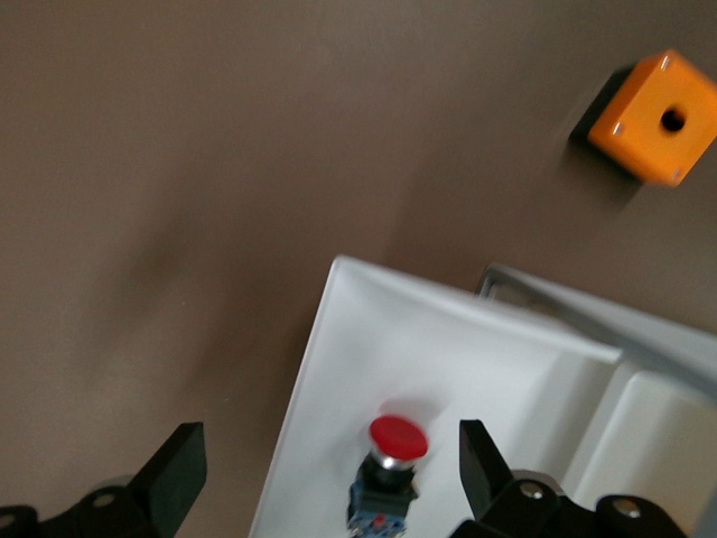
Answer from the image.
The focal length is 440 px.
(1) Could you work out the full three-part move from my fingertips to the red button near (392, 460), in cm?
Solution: right: 3.1, down: 7.0, forward: 9.8
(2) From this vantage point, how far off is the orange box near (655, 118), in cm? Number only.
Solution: 34.2
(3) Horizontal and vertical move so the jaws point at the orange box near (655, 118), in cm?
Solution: right: 24.8, up: 15.9
